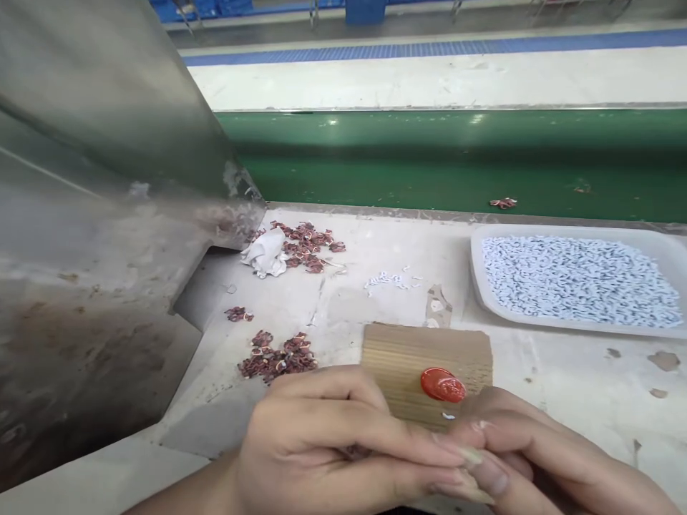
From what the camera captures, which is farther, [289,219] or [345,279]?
[289,219]

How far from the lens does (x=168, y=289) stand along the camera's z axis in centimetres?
20.6

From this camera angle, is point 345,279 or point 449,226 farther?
point 449,226

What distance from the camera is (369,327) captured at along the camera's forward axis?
0.924ft

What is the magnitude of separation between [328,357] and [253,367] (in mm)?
86

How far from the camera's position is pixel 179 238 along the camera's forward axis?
209mm

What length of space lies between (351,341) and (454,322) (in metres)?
0.129

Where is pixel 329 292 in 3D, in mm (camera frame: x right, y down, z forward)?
(-20, 63, 308)

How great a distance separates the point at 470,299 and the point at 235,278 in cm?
32.2

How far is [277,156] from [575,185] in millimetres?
553

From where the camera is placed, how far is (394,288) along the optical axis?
30.9 cm

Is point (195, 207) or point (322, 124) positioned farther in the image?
point (322, 124)

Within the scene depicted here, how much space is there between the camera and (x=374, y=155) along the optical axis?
1.575 ft

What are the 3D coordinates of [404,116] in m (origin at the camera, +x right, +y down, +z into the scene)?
(0.140, -0.441, 0.554)

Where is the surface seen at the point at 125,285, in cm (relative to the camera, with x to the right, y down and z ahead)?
(-17.3, 3.0, 16.4)

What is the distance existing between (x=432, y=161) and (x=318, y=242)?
33.0 centimetres

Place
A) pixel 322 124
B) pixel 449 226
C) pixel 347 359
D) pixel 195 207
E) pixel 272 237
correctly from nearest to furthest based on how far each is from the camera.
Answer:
pixel 195 207, pixel 347 359, pixel 272 237, pixel 449 226, pixel 322 124

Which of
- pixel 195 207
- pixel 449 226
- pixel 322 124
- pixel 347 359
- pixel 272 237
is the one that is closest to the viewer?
pixel 195 207

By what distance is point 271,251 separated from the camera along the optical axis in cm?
29.7

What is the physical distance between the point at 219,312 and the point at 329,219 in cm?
24.9

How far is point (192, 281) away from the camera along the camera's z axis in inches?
12.79

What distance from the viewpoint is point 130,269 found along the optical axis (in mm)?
166

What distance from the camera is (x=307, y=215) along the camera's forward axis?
1.238 feet
